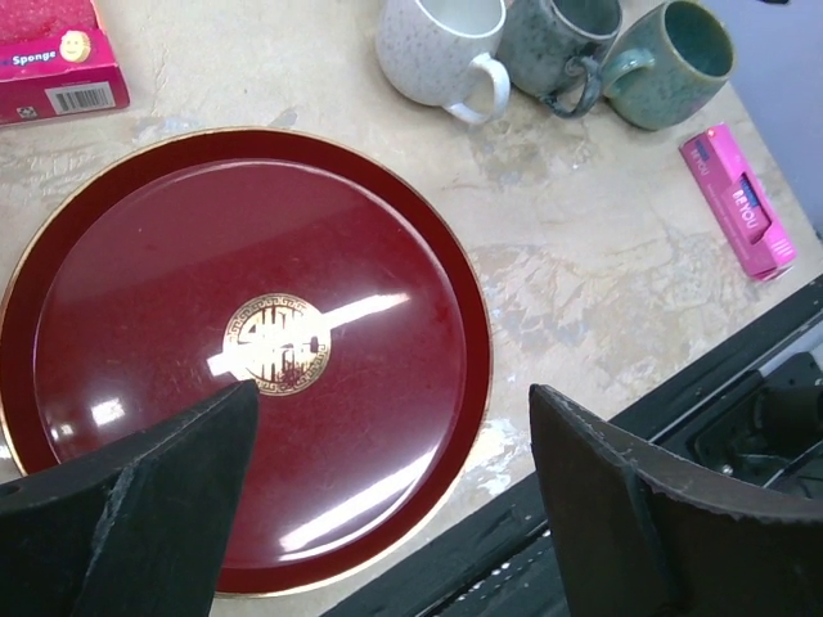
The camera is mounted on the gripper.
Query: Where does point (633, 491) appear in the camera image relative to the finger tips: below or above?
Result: Below.
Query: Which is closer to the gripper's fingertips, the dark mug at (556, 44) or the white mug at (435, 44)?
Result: The white mug.
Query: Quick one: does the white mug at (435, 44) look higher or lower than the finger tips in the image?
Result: Higher.
